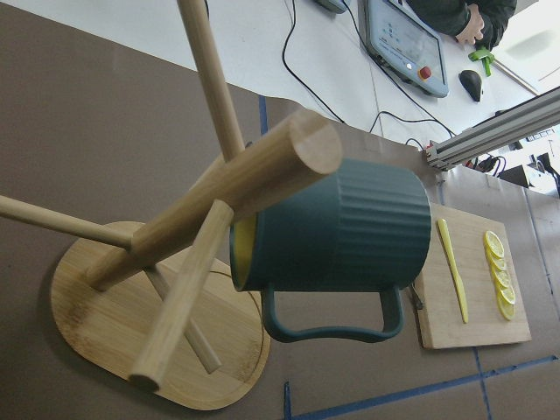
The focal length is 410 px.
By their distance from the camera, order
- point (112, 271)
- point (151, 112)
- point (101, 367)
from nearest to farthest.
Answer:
point (112, 271), point (101, 367), point (151, 112)

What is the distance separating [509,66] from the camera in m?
1.536

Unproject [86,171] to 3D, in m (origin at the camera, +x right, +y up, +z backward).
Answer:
(-0.180, 0.037, -0.377)

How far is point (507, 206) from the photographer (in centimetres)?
92.6

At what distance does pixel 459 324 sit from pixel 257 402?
386 mm

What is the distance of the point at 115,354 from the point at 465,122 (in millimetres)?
1127

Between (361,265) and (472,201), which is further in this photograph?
(472,201)

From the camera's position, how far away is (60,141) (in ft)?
1.217

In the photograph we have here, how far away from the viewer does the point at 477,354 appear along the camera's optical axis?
2.221 feet

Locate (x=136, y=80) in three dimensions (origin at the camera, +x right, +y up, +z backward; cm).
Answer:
(-15.5, 14.3, -43.8)

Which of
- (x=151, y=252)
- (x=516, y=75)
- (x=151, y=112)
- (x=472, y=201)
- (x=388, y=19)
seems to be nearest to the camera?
(x=151, y=252)

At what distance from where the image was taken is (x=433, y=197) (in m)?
0.738

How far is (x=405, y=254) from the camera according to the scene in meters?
0.217

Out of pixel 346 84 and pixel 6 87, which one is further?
pixel 346 84

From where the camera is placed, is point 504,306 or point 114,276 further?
point 504,306

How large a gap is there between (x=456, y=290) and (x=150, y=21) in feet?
2.091

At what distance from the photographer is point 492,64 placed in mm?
1440

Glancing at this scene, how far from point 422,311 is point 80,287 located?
18.65 inches

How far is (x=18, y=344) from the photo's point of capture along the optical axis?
12.12 inches

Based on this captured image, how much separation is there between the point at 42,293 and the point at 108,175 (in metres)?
0.122

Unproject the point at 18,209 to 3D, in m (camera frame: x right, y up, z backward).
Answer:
(-0.132, 0.001, -0.205)

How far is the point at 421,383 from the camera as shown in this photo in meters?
0.573

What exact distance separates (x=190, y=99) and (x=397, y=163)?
15.07 inches
